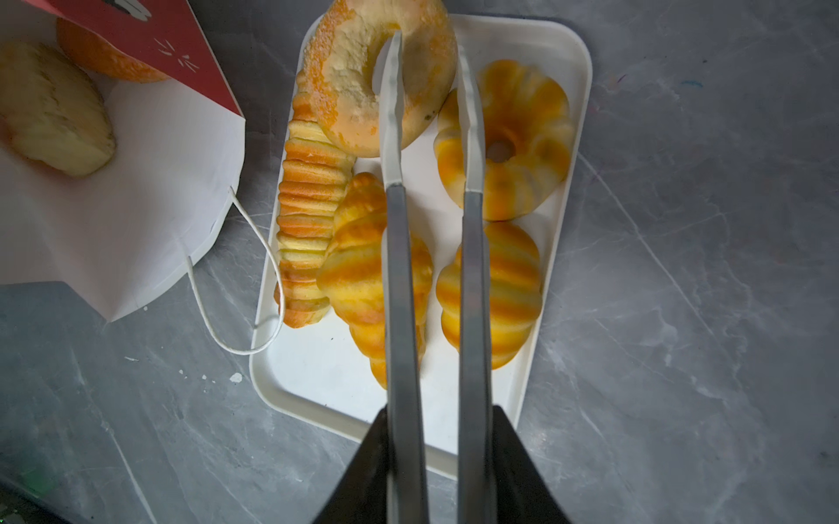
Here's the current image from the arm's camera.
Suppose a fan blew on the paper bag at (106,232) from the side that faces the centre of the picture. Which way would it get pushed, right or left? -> Left
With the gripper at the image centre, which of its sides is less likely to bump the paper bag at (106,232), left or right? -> Right
